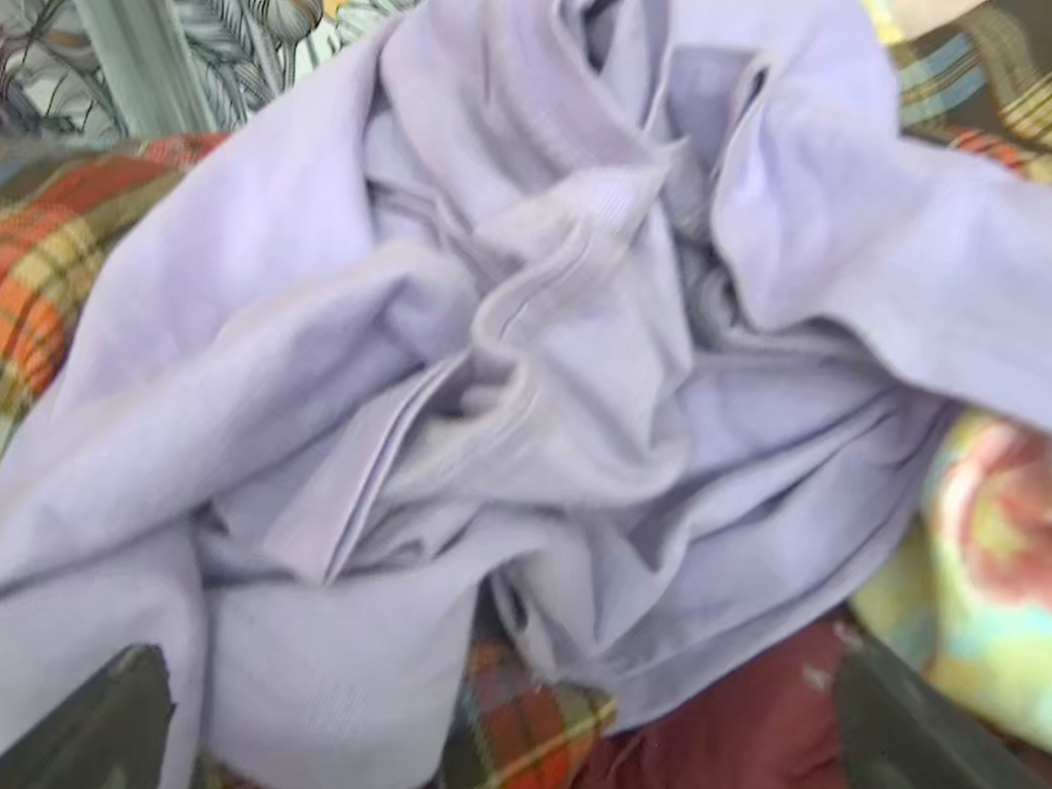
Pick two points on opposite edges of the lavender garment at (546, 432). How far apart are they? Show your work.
True size ≈ 21.1 cm
Endpoints: (400, 18), (648, 720)
Size in pixels = √((648 - 400)² + (720 - 18)²) = 745 px
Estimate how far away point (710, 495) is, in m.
0.171
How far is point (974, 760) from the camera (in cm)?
7.2
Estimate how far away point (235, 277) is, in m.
0.181
